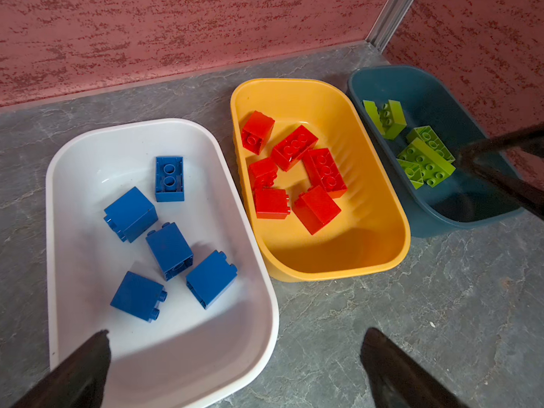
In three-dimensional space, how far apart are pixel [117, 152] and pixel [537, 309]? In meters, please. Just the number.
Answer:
0.528
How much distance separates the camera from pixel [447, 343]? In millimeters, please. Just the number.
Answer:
310
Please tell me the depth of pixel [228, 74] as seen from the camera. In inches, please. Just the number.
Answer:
16.5
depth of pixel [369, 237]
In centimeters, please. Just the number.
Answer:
32.0
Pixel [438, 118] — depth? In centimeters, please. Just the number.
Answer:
43.0
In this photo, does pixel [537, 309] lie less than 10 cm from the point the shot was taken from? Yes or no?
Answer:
No
